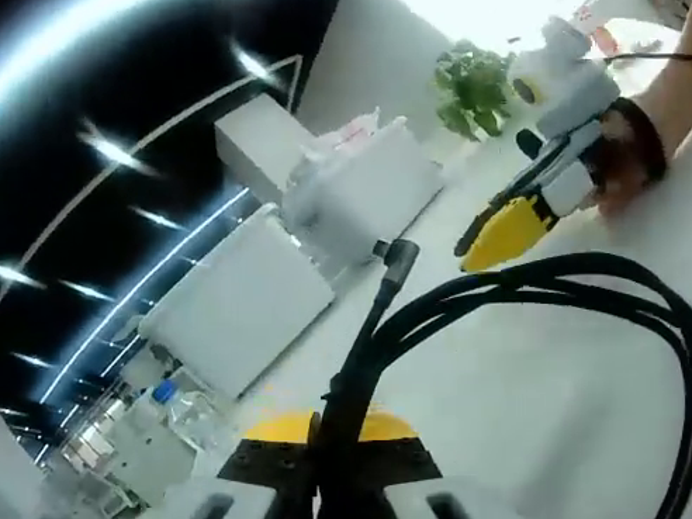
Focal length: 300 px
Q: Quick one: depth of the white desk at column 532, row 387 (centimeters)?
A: 12.9 centimeters
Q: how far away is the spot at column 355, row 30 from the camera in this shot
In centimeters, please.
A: 237.0 centimeters
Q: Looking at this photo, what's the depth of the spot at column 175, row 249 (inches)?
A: 167.3 inches
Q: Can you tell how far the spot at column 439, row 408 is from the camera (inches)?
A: 6.9 inches
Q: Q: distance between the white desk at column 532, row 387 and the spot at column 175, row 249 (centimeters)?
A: 502.6 centimeters
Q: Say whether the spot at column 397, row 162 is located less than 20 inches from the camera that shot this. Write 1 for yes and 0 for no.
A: 0
